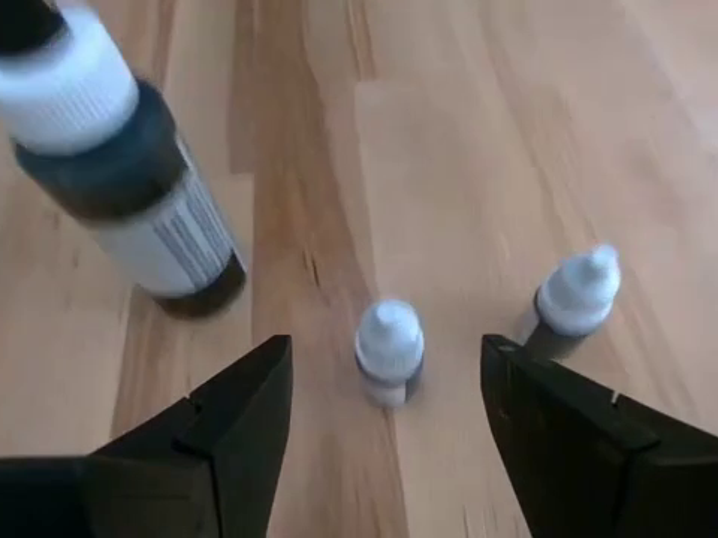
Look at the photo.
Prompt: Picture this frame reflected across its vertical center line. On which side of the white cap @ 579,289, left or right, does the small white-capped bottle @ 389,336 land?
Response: right

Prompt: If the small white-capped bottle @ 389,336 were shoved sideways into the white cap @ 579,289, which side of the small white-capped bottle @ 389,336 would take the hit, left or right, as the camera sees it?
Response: right

